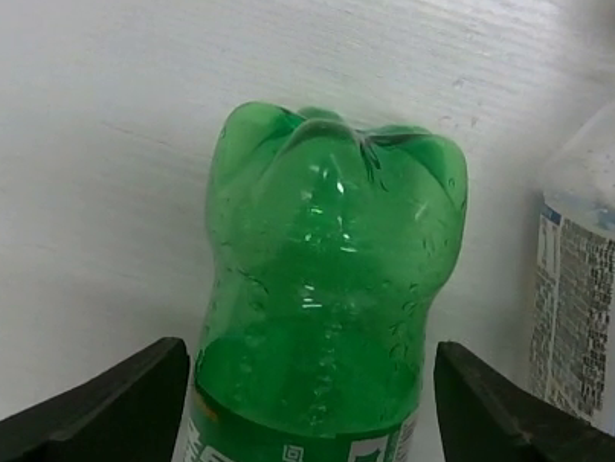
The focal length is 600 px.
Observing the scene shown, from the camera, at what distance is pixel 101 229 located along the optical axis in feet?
0.595

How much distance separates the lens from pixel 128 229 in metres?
0.181

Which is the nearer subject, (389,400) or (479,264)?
(389,400)

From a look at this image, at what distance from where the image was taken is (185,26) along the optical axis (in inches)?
6.55

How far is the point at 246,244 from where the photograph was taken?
13.0 centimetres

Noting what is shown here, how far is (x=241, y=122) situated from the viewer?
0.139 m

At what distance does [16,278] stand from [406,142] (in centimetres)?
12.9

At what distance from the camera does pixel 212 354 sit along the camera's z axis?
141 millimetres

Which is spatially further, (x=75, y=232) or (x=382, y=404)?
(x=75, y=232)

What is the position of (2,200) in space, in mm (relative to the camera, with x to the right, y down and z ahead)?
(-90, -9, 180)

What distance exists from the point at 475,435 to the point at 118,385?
6.5cm

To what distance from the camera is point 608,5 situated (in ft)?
0.526

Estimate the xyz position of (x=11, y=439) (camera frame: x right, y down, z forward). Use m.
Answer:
(-0.041, 0.029, 0.082)

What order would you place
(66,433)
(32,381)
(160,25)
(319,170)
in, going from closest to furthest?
(66,433) → (319,170) → (160,25) → (32,381)

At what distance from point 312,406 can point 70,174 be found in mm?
101

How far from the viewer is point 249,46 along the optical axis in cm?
16.7

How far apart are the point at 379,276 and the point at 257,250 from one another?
0.087 ft

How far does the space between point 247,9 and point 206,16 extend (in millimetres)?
11

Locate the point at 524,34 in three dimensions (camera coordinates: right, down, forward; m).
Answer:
(0.058, -0.052, 0.163)

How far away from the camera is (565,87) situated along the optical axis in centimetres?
16.6

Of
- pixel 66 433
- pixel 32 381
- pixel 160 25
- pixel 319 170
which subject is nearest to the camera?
pixel 66 433

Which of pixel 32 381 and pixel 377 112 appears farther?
pixel 32 381

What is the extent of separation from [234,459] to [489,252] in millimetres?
96
